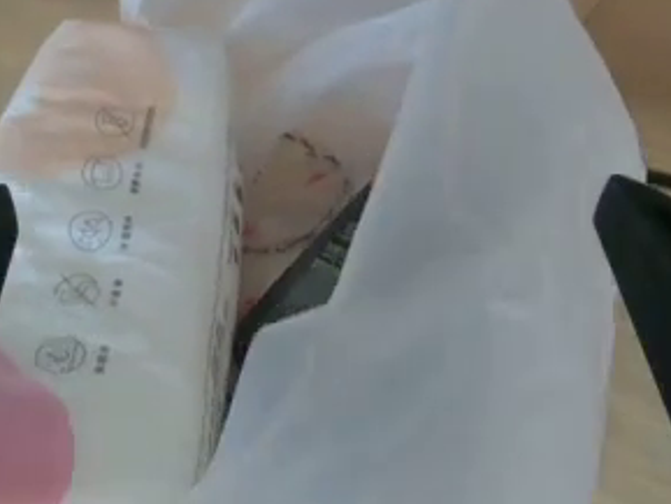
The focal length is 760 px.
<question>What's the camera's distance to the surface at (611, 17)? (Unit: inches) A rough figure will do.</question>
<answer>About 17 in.</answer>
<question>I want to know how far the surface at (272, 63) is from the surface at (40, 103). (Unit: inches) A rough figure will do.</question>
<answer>It comes to 3 in.</answer>
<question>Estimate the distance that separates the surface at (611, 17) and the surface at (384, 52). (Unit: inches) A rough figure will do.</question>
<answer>Somewhere around 8 in.</answer>
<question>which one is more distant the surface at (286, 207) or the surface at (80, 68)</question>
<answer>The more distant is the surface at (286, 207).</answer>
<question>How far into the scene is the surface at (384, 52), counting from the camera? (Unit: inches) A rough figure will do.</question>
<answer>Looks like 11 in.</answer>
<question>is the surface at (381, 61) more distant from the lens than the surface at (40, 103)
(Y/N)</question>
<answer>Y</answer>
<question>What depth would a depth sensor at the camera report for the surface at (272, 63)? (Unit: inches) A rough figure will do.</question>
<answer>11 in.</answer>
